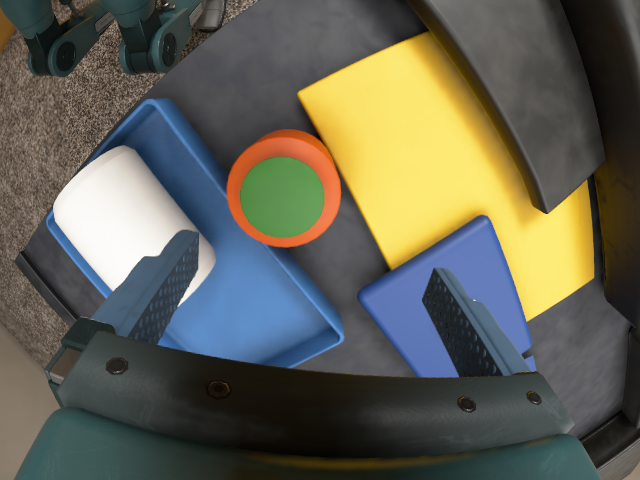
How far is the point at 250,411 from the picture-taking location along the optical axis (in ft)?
0.168

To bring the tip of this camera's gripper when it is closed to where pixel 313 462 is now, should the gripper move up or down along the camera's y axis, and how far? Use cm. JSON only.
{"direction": "down", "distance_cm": 2.2}

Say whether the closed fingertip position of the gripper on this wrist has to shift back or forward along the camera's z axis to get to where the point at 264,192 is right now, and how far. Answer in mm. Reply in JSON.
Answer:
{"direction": "forward", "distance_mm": 101}

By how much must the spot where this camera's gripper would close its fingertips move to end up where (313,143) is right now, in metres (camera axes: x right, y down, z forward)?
(-0.004, -0.092, 0.111)

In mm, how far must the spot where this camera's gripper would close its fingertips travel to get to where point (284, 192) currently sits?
116

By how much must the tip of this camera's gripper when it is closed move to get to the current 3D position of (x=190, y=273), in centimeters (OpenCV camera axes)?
(-5.5, 0.1, -1.7)

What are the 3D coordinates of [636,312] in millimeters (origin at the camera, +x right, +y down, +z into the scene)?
(467, 107, 320)

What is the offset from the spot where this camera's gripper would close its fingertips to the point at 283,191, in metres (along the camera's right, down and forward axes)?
(-0.027, -0.051, 0.101)

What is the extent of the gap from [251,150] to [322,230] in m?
0.090

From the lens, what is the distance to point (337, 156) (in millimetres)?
321

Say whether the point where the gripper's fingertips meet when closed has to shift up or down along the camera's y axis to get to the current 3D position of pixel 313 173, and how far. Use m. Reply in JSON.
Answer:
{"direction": "up", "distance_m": 0.064}

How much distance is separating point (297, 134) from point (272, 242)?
0.318ft

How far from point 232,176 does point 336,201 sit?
3.46 inches

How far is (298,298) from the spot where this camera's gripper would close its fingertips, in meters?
0.251

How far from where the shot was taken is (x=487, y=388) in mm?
64

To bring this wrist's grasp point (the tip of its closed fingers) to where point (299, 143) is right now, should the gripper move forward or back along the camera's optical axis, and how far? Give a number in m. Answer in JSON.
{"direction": "forward", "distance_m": 0.099}

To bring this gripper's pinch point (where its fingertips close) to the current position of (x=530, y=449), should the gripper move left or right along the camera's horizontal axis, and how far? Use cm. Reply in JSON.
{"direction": "right", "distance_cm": 4.3}

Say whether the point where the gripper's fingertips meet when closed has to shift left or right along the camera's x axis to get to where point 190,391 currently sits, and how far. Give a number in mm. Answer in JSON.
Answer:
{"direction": "left", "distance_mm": 22}

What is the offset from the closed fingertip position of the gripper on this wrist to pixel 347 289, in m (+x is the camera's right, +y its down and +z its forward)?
(0.035, 0.047, 0.250)

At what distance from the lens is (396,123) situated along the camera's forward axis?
308 mm
